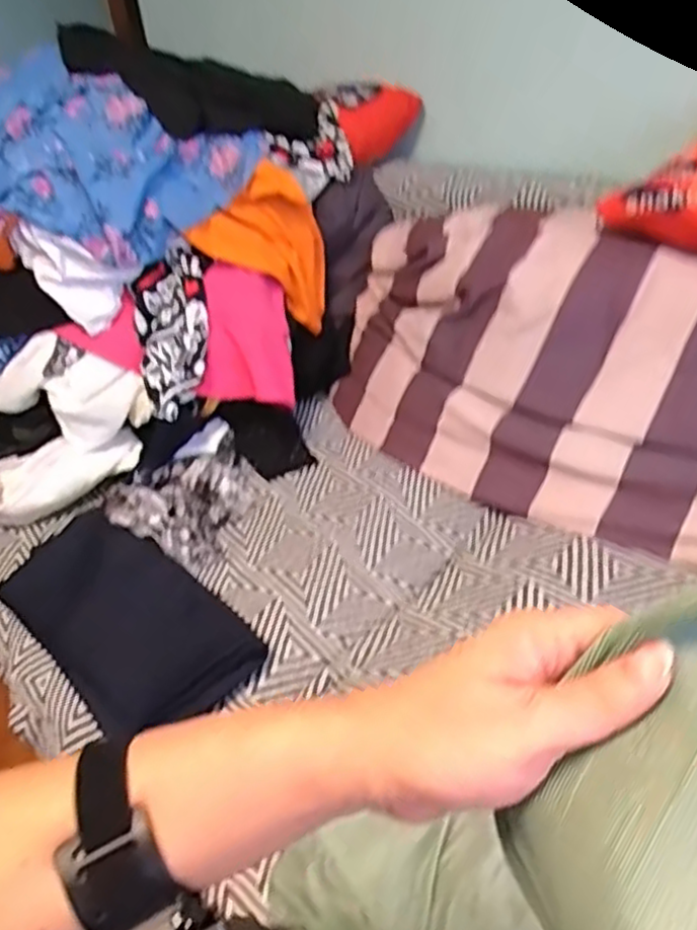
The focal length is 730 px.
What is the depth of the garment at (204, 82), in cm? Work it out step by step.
Edge pixels: (63, 62), (317, 132)
Real span ≈ 40.6 cm
Span in the image = √((317 - 63)² + (132 - 62)²) = 263 px
Depth = focal length · real span / span in the image = 730 · 40.6 / 263 = 112.7 cm
